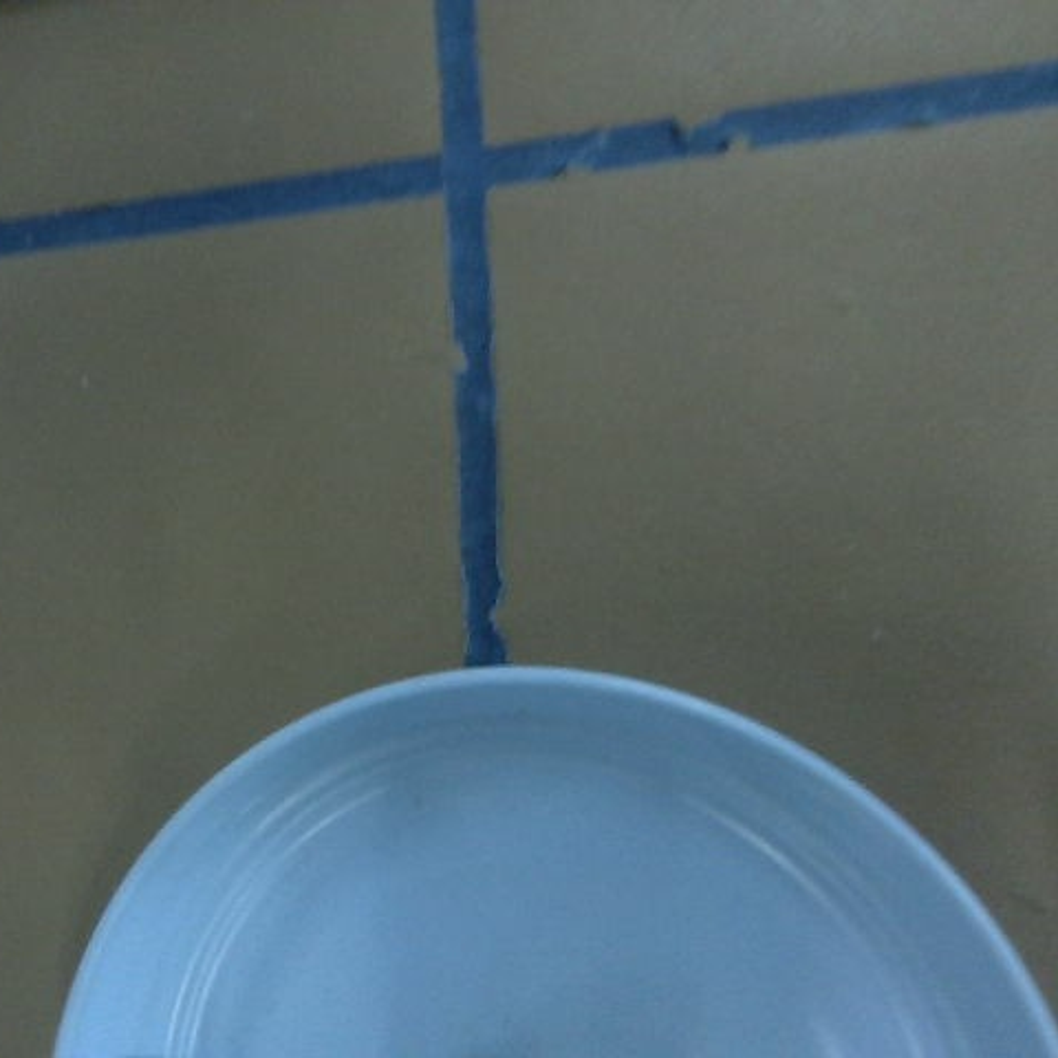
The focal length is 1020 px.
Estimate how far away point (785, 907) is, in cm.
20.7
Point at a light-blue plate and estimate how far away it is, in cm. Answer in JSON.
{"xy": [481, 860], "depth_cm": 22.1}
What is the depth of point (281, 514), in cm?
24.2
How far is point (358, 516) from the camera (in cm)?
23.8
